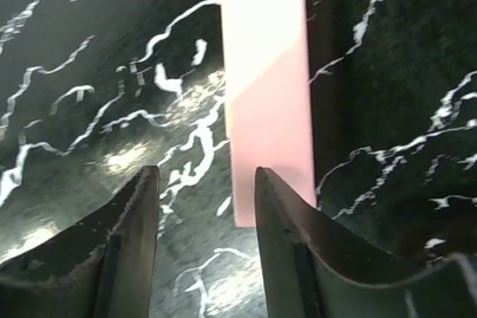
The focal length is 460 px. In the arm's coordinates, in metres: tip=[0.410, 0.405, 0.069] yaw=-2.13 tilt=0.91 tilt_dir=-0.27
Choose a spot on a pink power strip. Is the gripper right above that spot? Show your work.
Pink power strip: at (268, 108)
Spot straight below the gripper: (252, 161)
Error right in the image ≈ 0.018 m
Error up in the image ≈ 0.022 m
Image right, in the arm's axes = (cos(yaw), sin(yaw)) = (cos(-2.13), sin(-2.13)) = (-0.531, -0.848)
Image up, in the arm's axes = (-sin(yaw), cos(yaw)) = (0.848, -0.531)
Move = error right × image right + error up × image up = 0.018 × (-0.531, -0.848) + 0.022 × (0.848, -0.531) = (0.009, -0.027) m
Target = tip + move = (0.410, 0.405) + (0.009, -0.027) = (0.419, 0.378) m
Distance to move = √(0.009² + (-0.027)²) = 0.028 m
Lined up (within 0.02 m)? 0.028 ≥ 0.02, so no
